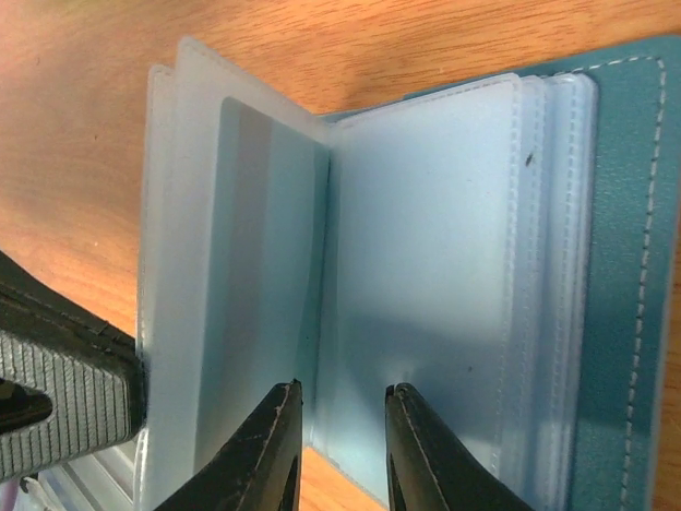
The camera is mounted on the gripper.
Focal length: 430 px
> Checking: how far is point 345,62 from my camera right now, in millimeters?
Approximately 129 millimetres.
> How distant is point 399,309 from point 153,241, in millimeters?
Approximately 50 millimetres.
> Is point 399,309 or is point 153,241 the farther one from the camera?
Point 399,309.
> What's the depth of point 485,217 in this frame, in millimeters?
Approximately 80 millimetres.
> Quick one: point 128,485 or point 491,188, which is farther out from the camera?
Point 128,485.
